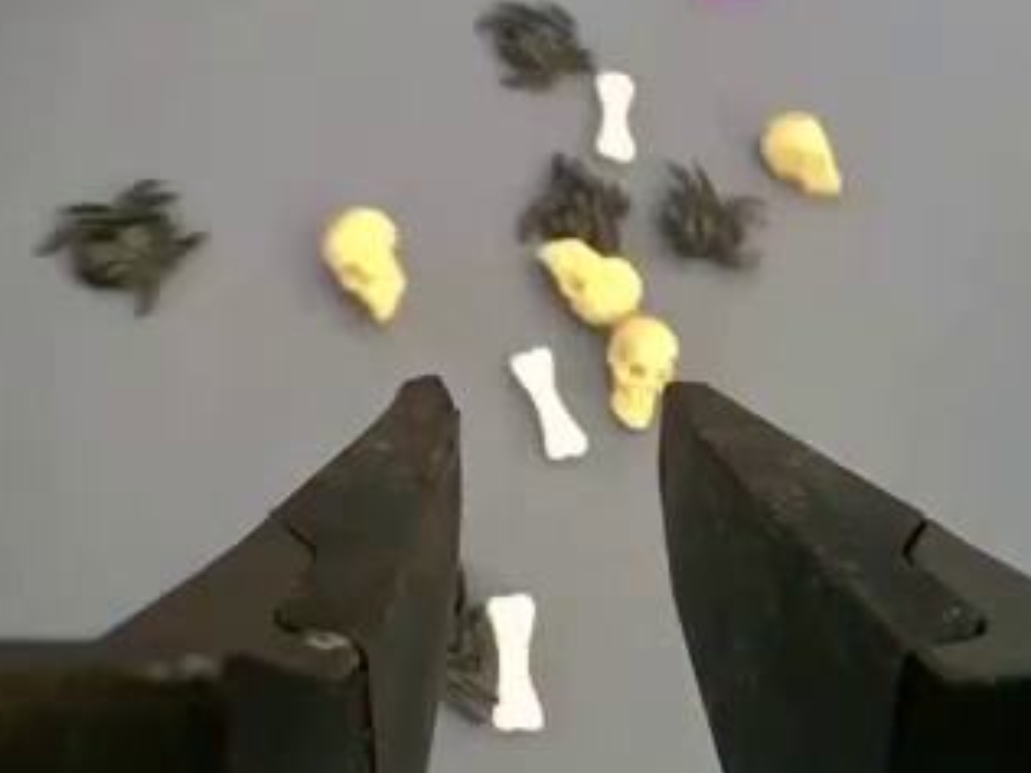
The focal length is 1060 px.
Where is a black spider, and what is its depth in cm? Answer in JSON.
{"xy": [119, 239], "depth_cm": 22.1}
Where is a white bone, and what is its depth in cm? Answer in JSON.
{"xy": [533, 363], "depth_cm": 23.6}
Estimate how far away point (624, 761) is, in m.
0.207
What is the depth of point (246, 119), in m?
0.245
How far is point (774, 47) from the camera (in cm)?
30.8
